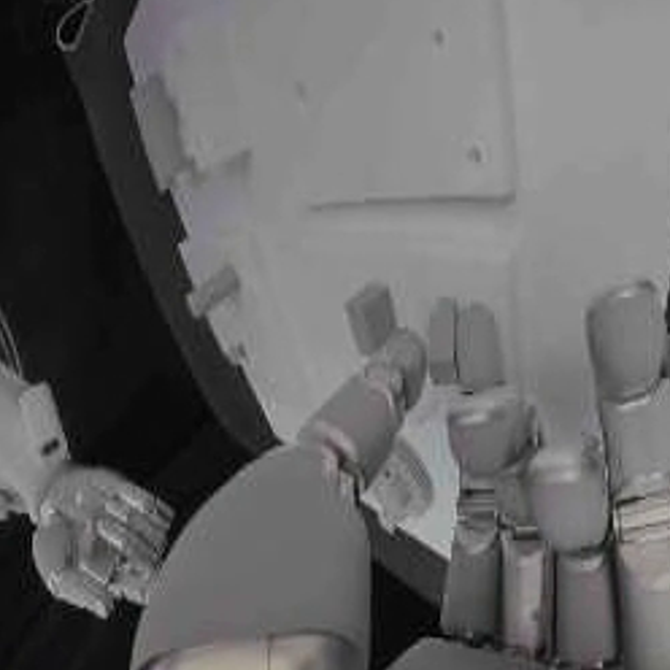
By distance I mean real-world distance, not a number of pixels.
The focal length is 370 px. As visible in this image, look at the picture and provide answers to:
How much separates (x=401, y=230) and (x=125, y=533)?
279 mm

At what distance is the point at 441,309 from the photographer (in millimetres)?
126

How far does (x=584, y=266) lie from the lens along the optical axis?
9.5cm

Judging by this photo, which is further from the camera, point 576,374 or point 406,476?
point 406,476

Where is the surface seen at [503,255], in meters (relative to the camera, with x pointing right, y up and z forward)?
(0.053, 0.022, 0.110)

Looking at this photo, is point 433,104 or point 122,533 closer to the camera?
point 433,104

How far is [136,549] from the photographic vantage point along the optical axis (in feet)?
0.86

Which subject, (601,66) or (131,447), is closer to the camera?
(601,66)

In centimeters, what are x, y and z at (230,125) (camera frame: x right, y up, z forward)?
(-6.1, 9.4, 20.1)

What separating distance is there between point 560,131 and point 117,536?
0.34m

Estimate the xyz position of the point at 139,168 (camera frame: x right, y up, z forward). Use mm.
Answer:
(-230, 158, 401)

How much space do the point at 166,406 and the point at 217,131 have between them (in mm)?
1287

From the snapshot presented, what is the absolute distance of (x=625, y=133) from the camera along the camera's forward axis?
0.236 ft

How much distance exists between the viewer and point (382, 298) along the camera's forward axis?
0.501 ft

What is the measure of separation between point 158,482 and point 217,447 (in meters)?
0.26

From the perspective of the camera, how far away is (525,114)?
9.1 cm

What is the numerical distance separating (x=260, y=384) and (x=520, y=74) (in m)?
0.34

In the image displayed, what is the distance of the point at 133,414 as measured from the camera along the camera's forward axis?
124.0cm

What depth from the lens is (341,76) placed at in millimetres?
128

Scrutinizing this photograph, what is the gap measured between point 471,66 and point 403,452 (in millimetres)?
164

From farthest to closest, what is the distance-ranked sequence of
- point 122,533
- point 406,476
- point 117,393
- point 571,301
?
point 117,393 > point 122,533 > point 406,476 > point 571,301

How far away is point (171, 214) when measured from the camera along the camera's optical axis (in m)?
0.37

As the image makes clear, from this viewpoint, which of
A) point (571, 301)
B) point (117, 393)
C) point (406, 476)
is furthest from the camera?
point (117, 393)
